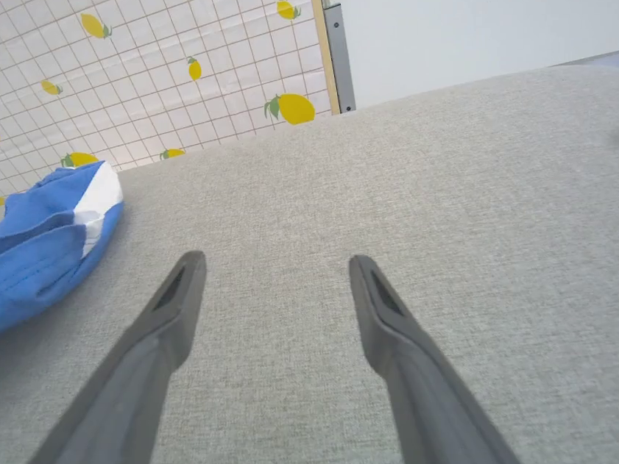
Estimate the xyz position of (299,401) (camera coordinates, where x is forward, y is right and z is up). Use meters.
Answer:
(0.160, -0.004, -0.074)

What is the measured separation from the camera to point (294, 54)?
2.623ft

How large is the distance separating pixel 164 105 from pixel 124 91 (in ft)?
0.324

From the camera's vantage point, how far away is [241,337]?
189 millimetres

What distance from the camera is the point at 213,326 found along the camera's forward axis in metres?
0.197

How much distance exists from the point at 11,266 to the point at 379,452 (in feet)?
0.697

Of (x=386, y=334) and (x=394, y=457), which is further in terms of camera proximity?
(x=394, y=457)

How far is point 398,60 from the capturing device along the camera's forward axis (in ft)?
3.283

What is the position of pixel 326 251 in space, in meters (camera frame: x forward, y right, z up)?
(0.224, 0.010, -0.012)

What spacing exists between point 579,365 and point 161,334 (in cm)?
16.2

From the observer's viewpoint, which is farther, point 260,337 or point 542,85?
point 542,85

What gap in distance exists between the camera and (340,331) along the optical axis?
18.2 centimetres

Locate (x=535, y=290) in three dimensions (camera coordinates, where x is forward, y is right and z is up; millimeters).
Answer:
(183, 105, -28)

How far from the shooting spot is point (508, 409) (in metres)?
0.146

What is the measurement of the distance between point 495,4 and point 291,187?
37.69 inches

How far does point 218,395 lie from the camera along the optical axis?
16.8 centimetres

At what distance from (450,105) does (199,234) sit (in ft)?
0.866

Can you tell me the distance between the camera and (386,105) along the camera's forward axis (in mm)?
402

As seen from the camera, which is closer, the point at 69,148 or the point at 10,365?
the point at 10,365

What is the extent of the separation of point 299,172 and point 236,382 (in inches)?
7.20

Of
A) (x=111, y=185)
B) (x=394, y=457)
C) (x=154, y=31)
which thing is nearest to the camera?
(x=394, y=457)

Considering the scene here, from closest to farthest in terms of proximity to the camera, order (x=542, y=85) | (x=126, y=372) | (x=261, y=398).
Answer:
(x=126, y=372) < (x=261, y=398) < (x=542, y=85)

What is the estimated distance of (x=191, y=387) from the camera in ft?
0.568
